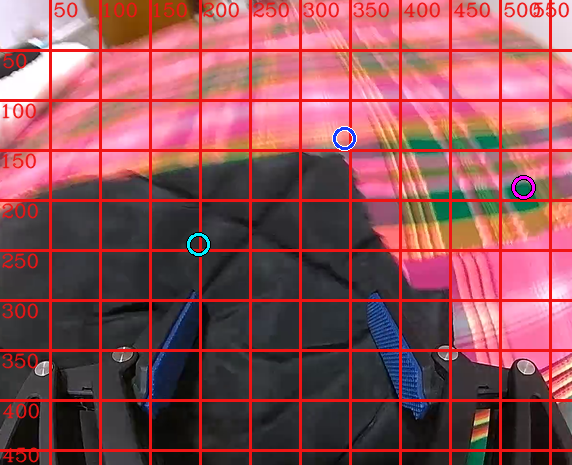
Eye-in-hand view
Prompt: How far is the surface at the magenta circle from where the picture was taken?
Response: 20.2 centimeters.

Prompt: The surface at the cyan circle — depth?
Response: 14.4 centimeters.

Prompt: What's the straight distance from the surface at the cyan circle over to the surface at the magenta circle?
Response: 27.5 centimeters.

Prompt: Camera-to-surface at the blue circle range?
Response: 28.1 centimeters.

